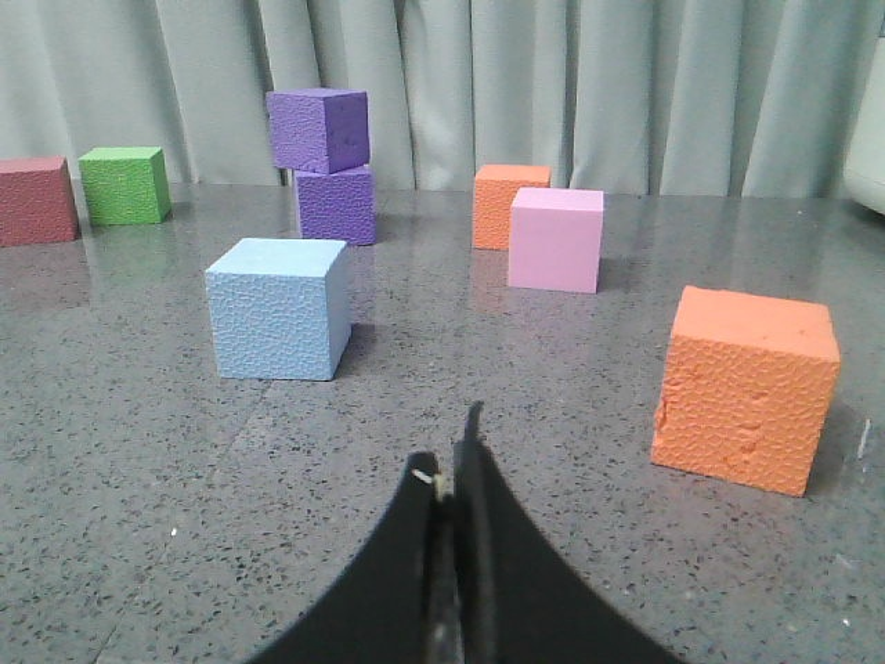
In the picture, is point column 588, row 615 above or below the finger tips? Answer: below
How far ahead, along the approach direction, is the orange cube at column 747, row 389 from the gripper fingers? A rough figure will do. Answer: 124 mm
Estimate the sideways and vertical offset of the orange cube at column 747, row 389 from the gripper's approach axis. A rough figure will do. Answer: right 111 mm; down 41 mm
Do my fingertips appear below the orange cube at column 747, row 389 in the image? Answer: yes
